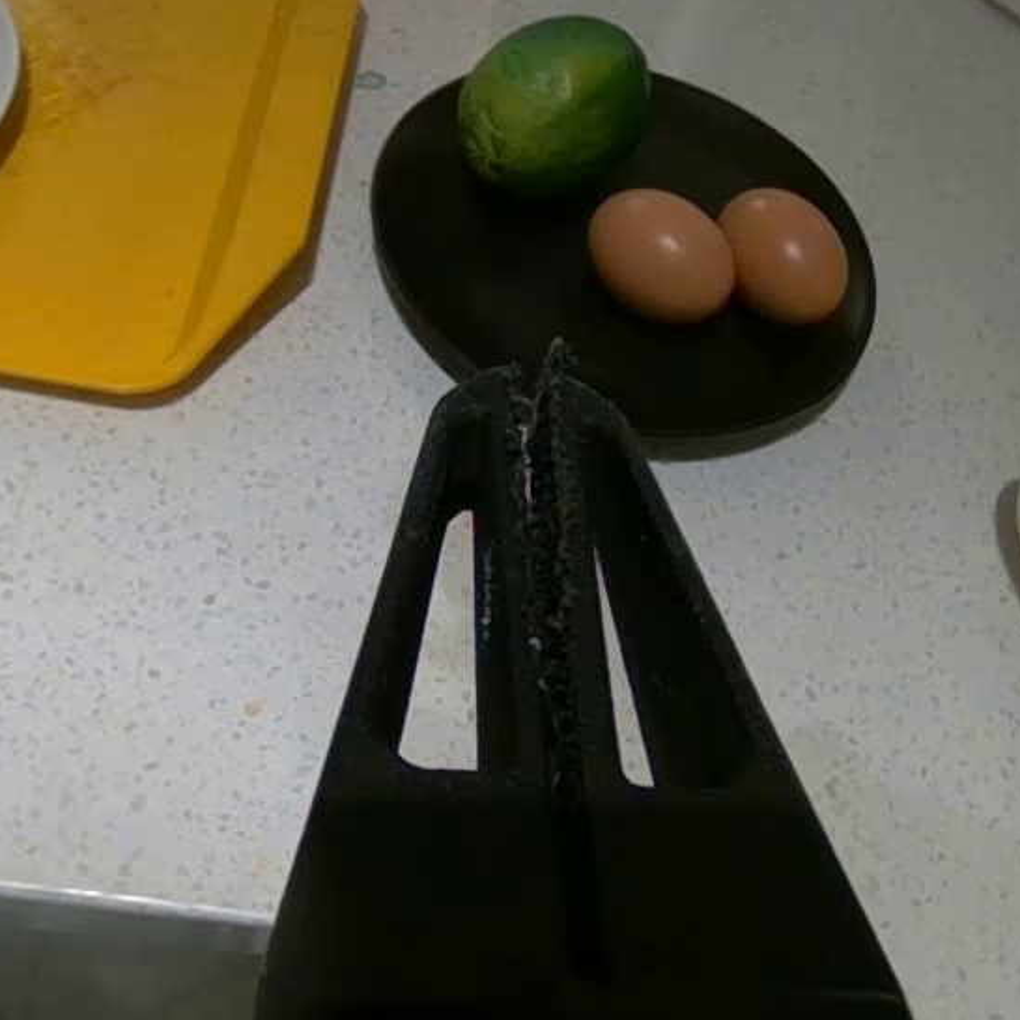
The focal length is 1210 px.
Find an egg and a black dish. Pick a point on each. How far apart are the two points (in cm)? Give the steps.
Egg: at (664, 260), depth ~ 43.9 cm
Black dish: at (481, 251), depth ~ 47.0 cm
Gap in the image plane ~ 6.5 cm
Depth gap = 47.0 - 43.9 = 3.1 cm
Distance = sqrt(gap in the image plane**2 + depth gap**2) = sqrt(6.5**2 + 3.1**2) = 7.2 cm
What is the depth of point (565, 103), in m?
0.445
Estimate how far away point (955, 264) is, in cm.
52.3
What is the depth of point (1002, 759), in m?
0.394
